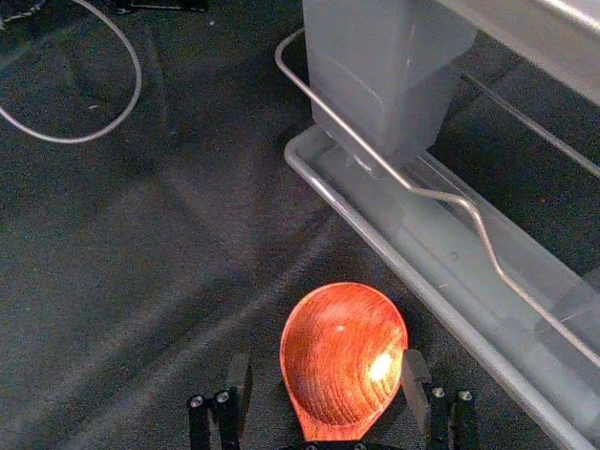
how far away is the spot at [49, 187] from the spot at [523, 160]
Use cm. Around 32.9 cm, point to point.
The spot at [301, 144] is it farther from camera than the spot at [528, 394]? Return a boolean. true
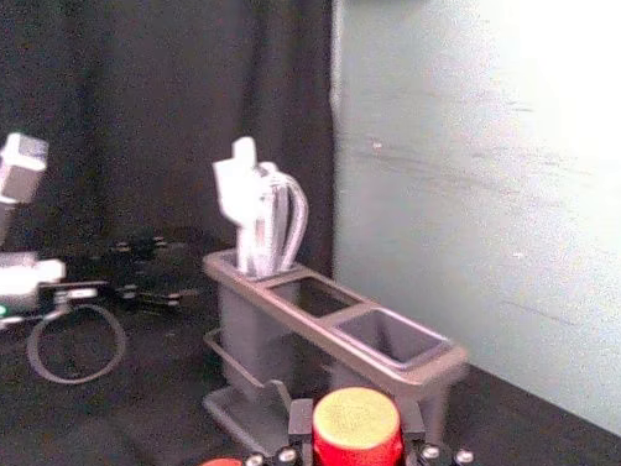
how far away is the spot at [343, 171] from the spot at [79, 195]
Use cm. Around 52.6 cm, point to point.
The spot at [473, 187] is it farther from camera than the spot at [343, 171]? Return a boolean. false
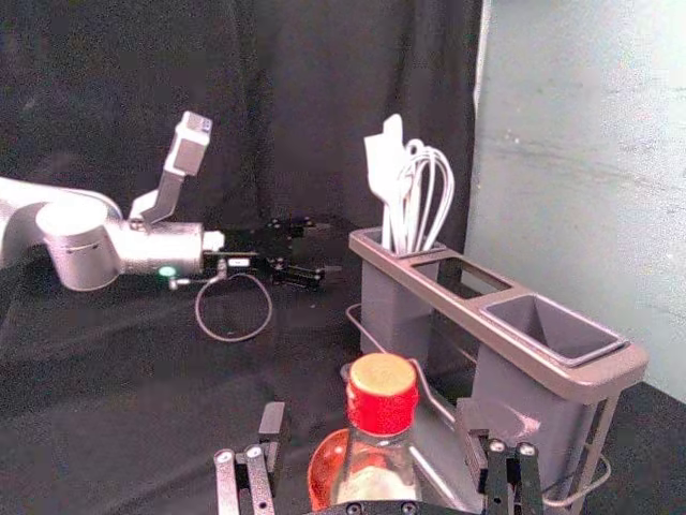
how far away is the spot at [325, 112] from the spot at [460, 240]
Use cm. Around 43.7 cm, point to point.
The spot at [296, 174] is it farther from camera than the spot at [583, 216]? Return a boolean. true
